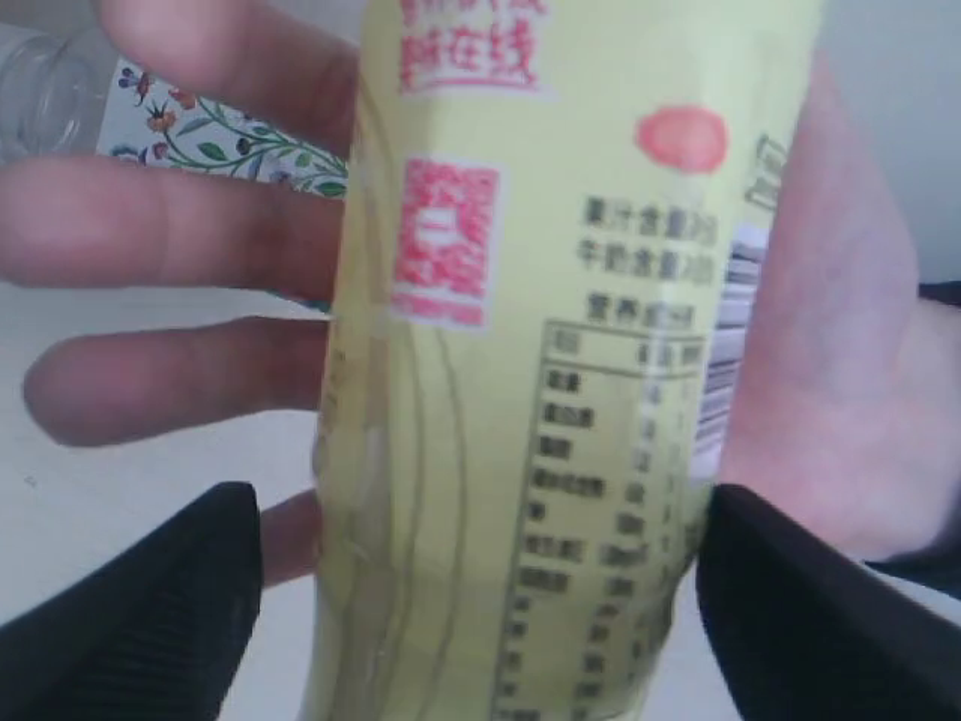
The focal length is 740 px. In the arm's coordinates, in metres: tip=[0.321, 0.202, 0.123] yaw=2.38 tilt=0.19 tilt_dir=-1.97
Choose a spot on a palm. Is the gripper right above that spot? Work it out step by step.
Palm: at (819, 389)
Spot straight below the gripper: (487, 539)
Offset right in the image ≈ 0.059 m
Offset up in the image ≈ 0.021 m
Image right, in the arm's axes = (cos(yaw), sin(yaw)) = (cos(2.38), sin(2.38)) = (-0.724, 0.690)
Image up, in the arm's axes = (-sin(yaw), cos(yaw)) = (-0.690, -0.724)
Move = offset right × image right + offset up × image up = 0.059 × (-0.724, 0.690) + 0.021 × (-0.690, -0.724) = (-0.057, 0.026) m
Goal = tip + move = (0.321, 0.202) + (-0.057, 0.026) = (0.264, 0.228) m
Length of the move = √((-0.057)² + 0.026²) = 0.063 m
Lined up (within 0.02 m)? 0.063 ≥ 0.02, so no
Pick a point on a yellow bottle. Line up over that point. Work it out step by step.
Yellow bottle: at (565, 158)
Spot straight below the gripper: (487, 539)
Offset right in the image ≈ 0.008 m
Offset up in the image ≈ 0.059 m
Image right, in the arm's axes = (cos(yaw), sin(yaw)) = (cos(2.38), sin(2.38)) = (-0.724, 0.690)
Image up, in the arm's axes = (-sin(yaw), cos(yaw)) = (-0.690, -0.724)
Move = offset right × image right + offset up × image up = 0.008 × (-0.724, 0.690) + 0.059 × (-0.690, -0.724) = (-0.047, -0.037) m
Goal = tip + move = (0.321, 0.202) + (-0.047, -0.037) = (0.274, 0.165) m
Length of the move = √((-0.047)² + (-0.037)²) = 0.060 m
Lined up to begin with (within 0.02 m)? 0.060 ≥ 0.02, so no
